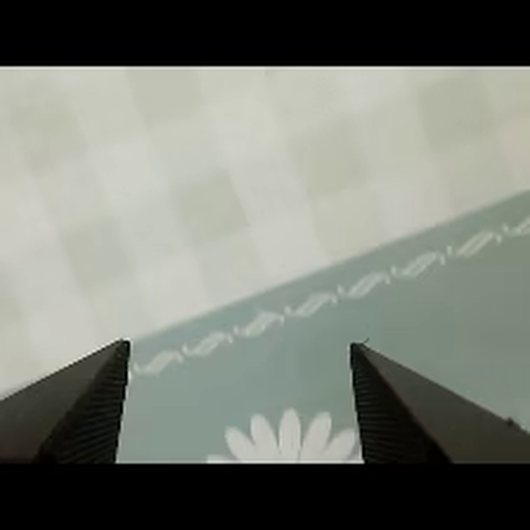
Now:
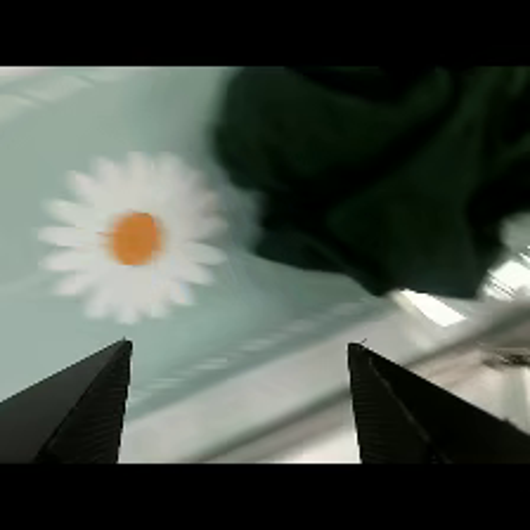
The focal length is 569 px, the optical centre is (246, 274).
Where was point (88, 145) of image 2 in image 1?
[244, 396]
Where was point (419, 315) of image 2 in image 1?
out of view
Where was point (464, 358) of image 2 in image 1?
out of view
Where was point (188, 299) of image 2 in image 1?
out of view
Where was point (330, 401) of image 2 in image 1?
out of view
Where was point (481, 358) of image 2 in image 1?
out of view
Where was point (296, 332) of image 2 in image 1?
out of view
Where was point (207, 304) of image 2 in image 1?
out of view
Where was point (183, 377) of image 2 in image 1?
out of view
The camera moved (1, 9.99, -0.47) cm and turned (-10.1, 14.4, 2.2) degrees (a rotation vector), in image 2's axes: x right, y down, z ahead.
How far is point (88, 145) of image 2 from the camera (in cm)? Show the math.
Same point in image 1: (244, 396)
Lens distortion: small
Corrected for the turn = (244, 396) rotated by (10.1, -14.4, -2.2) degrees = (102, 298)
Shift in y = 298 - 145 = 153 px
Pixels from centre = 298 - 274 = 24 px
Depth = (focal length * move down - pixels from centre * move ahead) / shift = (569 * 9.99 - 24 * (-0.47)) / 153 = (5684.31 - (-11.28)) / 153 = 5695.59 / 153 = 37.2 cm
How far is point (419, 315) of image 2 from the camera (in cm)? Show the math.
Same point in image 1: out of view, so can't triangulate
Depth by eye ≈ 44.3 cm
